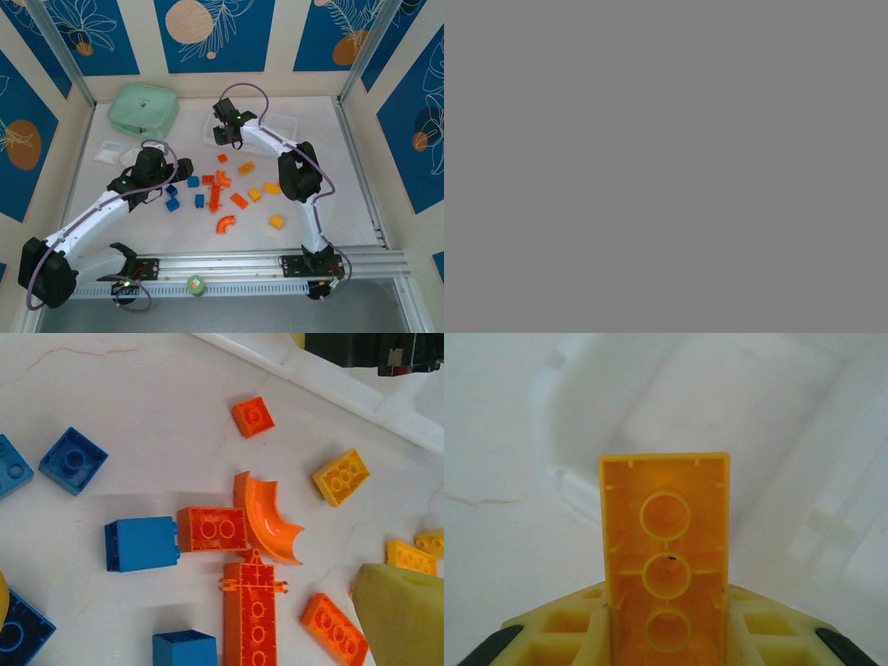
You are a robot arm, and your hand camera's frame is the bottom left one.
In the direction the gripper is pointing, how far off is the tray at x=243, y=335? Around 26.0cm
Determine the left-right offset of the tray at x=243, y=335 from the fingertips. 6.0cm to the right
